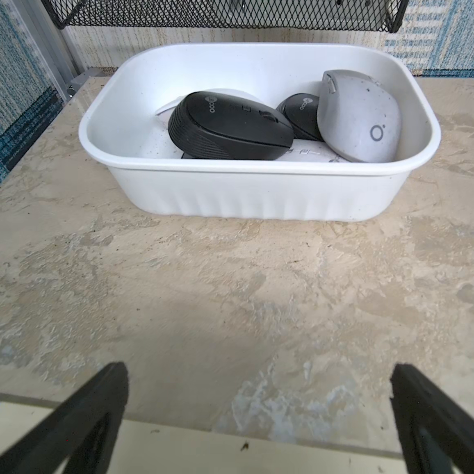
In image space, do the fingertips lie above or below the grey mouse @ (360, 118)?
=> below
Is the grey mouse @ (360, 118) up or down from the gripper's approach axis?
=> up
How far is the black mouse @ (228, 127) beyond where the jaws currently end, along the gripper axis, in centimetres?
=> approximately 14.3 centimetres
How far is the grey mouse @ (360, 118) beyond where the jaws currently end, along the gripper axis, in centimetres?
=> approximately 14.5 centimetres
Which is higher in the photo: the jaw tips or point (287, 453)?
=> the jaw tips
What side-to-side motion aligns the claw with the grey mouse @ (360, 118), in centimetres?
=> right 7.0 centimetres
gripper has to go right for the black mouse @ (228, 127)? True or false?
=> false
